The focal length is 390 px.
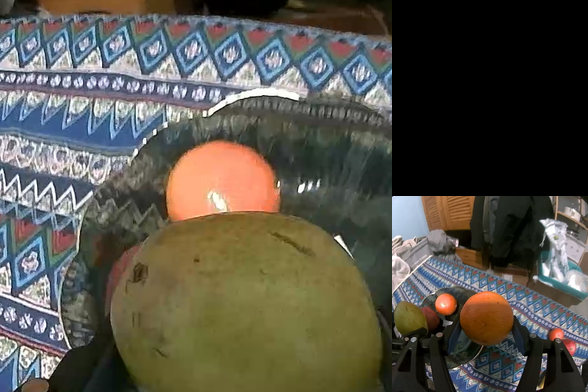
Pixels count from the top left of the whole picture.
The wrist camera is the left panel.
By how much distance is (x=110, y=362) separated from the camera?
0.088m

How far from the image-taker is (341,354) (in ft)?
0.250

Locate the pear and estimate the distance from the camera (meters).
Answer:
[249, 335], 0.074 meters

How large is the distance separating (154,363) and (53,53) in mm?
356

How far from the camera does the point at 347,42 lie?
0.995ft

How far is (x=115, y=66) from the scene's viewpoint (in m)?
0.333

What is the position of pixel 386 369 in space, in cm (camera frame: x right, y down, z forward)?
(4.7, 4.4, 8.3)

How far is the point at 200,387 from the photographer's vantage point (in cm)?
7.5

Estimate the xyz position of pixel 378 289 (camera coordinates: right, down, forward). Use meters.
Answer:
(0.110, 0.057, 0.214)

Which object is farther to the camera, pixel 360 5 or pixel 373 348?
pixel 360 5

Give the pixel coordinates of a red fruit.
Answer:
[118, 272]

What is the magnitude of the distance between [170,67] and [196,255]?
27.6 cm

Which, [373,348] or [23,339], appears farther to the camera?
[23,339]

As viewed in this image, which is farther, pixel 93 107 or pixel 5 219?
pixel 93 107

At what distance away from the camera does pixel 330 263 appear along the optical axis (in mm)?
85

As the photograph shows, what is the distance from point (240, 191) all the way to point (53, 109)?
0.668 ft

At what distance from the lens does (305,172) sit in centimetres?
25.3

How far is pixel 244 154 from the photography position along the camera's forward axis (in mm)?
230

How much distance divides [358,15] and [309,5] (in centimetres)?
12.0
